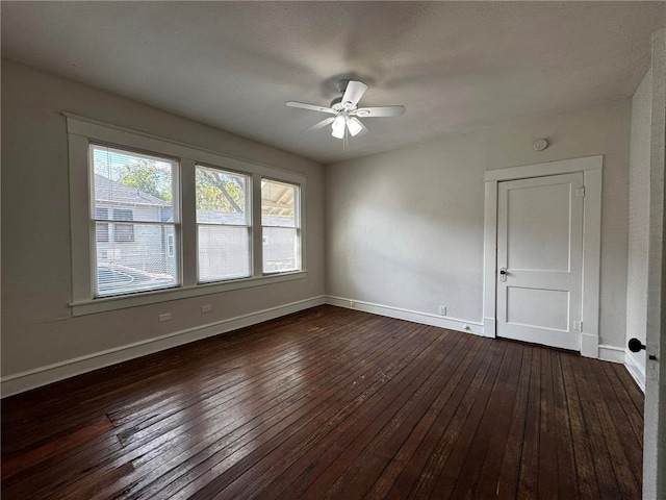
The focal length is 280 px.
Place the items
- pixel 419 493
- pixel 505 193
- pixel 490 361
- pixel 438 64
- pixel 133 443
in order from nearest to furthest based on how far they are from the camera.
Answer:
pixel 419 493, pixel 133 443, pixel 438 64, pixel 490 361, pixel 505 193

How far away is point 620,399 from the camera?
91.9 inches

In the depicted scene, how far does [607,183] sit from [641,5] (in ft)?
6.19

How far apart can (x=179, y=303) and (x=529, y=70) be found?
445cm

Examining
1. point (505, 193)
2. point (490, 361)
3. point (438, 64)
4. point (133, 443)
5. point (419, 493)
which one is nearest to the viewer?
point (419, 493)

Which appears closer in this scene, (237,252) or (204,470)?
(204,470)

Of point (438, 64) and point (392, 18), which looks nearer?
point (392, 18)

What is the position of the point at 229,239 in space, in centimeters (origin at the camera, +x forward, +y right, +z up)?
(408, -153, 16)

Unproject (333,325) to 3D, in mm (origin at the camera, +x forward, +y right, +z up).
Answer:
(4332, 8, -1182)

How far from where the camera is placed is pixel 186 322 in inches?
141

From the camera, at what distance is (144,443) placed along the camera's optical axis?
1.85 meters

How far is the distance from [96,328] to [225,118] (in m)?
2.77

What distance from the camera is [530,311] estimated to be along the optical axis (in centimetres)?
354

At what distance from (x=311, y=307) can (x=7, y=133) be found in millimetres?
4397

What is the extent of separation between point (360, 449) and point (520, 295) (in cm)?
298

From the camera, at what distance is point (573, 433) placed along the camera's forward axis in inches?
76.6

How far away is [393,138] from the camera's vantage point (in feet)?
13.5

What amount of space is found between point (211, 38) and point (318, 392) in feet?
9.81

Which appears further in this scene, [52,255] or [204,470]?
[52,255]

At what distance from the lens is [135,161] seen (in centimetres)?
314

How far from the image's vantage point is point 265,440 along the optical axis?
1.88 meters

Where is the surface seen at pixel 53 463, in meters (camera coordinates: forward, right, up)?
(1.69, -1.71, -1.30)

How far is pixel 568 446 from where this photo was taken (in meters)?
1.83
